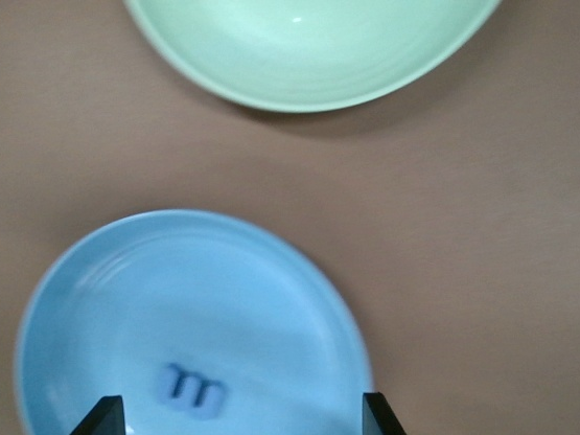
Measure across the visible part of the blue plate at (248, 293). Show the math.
Physical size ≈ 20.3 cm
Edges: (15, 356), (367, 356)
Size in pixels = 367 - 15 = 352 px
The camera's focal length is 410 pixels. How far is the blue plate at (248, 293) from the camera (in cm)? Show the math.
Depth = focal length × physical size / size in pixels = 410 × 20.3 / 352 = 23.6 cm
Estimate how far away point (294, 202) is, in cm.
22.7
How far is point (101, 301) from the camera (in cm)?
24.5
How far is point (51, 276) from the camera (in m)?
0.228
